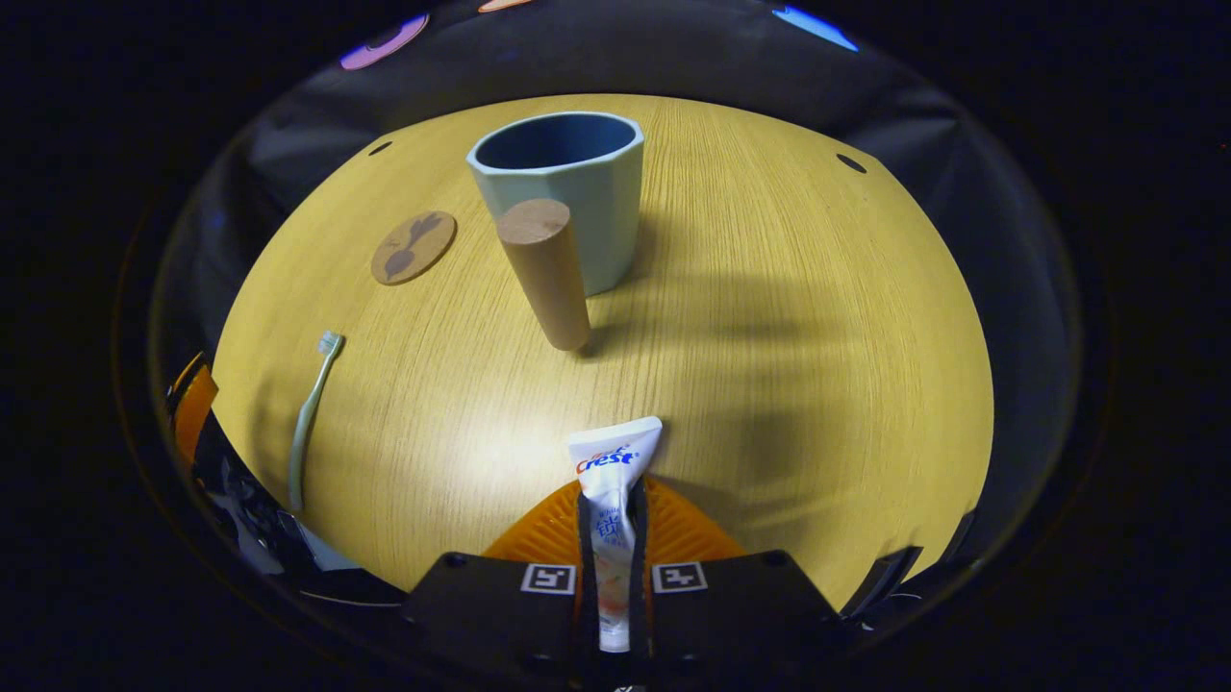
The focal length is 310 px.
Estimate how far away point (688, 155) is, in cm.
23.1
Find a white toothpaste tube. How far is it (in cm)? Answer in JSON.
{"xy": [609, 450], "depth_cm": 12.9}
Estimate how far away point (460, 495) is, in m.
0.130
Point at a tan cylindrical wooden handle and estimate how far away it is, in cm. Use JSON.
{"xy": [536, 224], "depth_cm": 7.3}
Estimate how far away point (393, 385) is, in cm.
15.1
